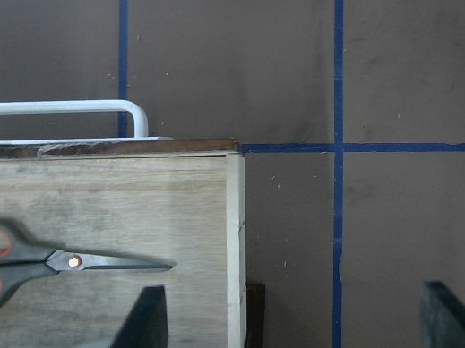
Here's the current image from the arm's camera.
The handle @ [9, 276] is positioned to the gripper's left.
Measured from the fingertips, the scissors @ [25, 260] is 11.0 inches away.
